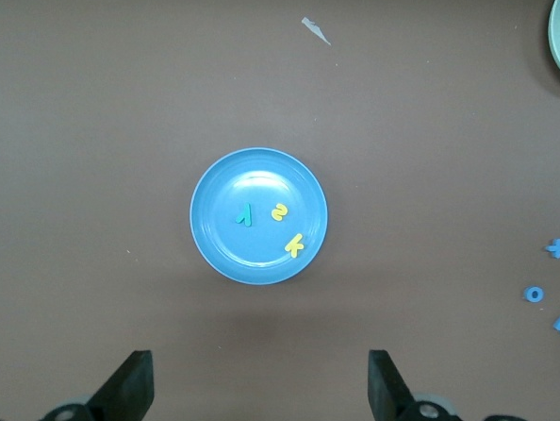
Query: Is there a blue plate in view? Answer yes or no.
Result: yes
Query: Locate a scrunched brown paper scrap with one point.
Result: There isn't a scrunched brown paper scrap in this view.
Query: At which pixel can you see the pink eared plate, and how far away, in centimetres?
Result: There isn't a pink eared plate in this view.
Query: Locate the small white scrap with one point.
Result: [315, 29]
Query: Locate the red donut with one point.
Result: I can't see the red donut here.
